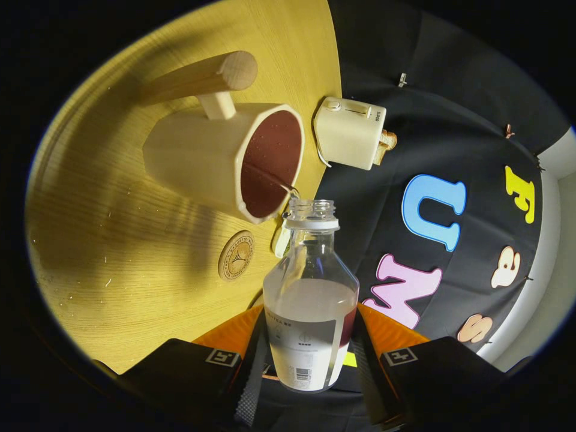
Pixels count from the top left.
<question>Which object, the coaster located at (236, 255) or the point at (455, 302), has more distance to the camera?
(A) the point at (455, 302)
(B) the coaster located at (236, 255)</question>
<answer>(A) the point at (455, 302)</answer>
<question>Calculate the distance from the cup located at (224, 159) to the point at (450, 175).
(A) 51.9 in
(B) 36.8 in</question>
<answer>(B) 36.8 in</answer>
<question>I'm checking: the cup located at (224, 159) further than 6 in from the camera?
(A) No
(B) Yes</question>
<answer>(A) No</answer>
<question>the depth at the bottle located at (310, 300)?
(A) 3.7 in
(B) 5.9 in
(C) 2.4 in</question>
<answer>(A) 3.7 in</answer>
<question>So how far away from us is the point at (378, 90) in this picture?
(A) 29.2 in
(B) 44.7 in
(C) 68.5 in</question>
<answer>(A) 29.2 in</answer>
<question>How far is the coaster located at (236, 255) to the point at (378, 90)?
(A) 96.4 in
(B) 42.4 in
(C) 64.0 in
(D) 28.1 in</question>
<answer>(B) 42.4 in</answer>
